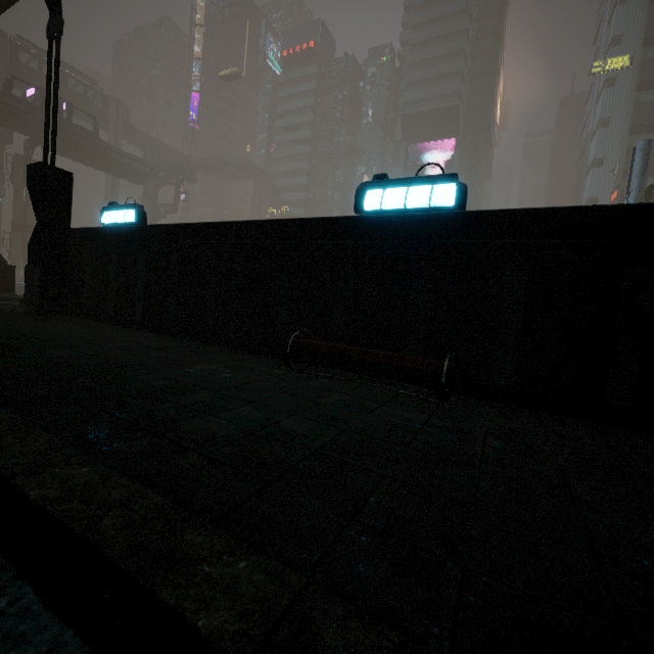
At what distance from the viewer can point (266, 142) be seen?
70500mm

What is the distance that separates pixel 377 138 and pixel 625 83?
1474 inches

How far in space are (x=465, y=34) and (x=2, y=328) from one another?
6760 cm

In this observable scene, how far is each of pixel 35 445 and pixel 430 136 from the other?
64.4m

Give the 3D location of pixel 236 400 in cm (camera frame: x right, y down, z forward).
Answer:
(-73, 59, 262)

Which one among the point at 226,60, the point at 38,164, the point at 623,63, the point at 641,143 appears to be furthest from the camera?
the point at 226,60

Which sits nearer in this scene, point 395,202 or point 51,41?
point 395,202

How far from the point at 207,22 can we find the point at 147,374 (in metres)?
105

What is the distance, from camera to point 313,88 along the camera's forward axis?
63188 millimetres

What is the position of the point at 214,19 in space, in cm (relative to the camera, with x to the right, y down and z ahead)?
(-2693, -7325, 7800)

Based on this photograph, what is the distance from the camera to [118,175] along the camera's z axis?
4516 cm

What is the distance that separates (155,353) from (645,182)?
33977 mm

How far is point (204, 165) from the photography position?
5544cm

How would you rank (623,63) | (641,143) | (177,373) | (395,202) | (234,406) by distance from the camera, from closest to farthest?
(234,406), (177,373), (395,202), (641,143), (623,63)

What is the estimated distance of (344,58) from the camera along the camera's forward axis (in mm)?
61344

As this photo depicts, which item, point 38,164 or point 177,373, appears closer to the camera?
point 177,373

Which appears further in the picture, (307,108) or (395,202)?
(307,108)

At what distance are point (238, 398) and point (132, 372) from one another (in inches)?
49.0

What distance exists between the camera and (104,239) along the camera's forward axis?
6.84 metres

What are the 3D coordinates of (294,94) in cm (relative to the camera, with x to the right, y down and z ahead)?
(-644, -4652, 6544)

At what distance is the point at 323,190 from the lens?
65.8 metres

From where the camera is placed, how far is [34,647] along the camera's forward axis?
76 cm

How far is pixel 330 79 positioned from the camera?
65.1 meters
